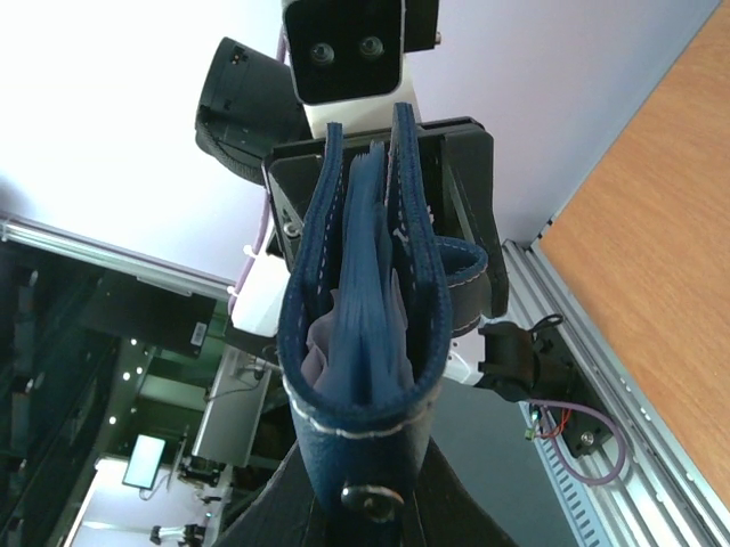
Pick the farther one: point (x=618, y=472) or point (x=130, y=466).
Point (x=130, y=466).
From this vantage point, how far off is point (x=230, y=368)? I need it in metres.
Approximately 1.00 metres.
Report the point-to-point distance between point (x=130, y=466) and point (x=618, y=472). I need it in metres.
Approximately 3.75 metres.
